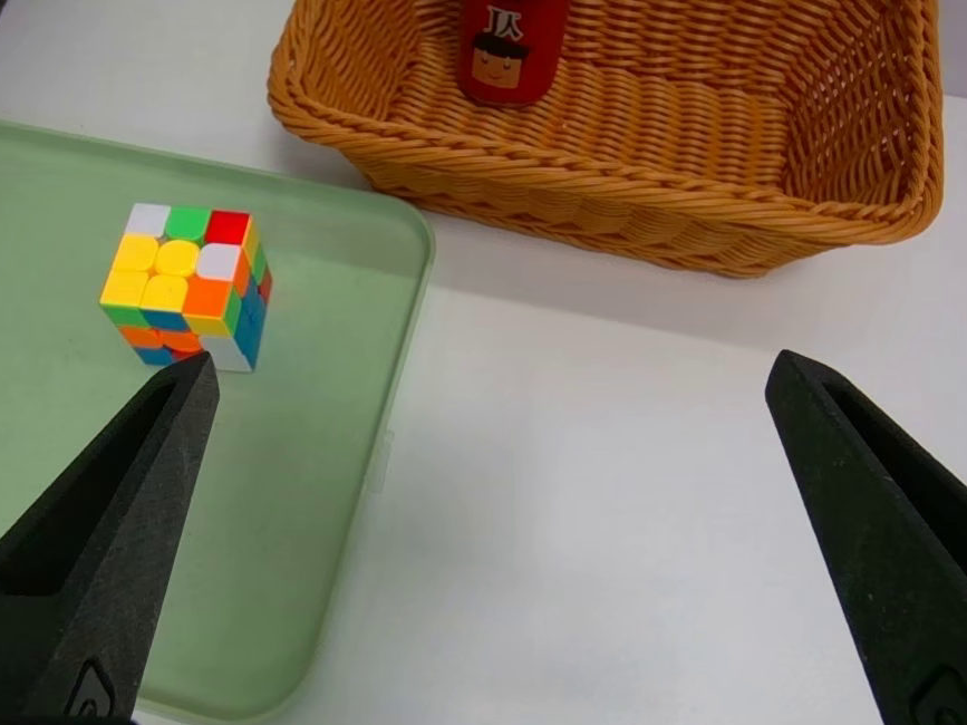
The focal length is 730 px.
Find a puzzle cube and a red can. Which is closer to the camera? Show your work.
Puzzle cube: at (185, 297), depth ~ 31.0 cm
Red can: at (518, 70), depth ~ 38.8 cm
Depths: 31.0 < 38.8
Closer to the camera: puzzle cube
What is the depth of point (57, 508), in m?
0.084
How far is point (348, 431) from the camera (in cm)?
34.6
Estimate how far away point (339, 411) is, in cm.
35.0
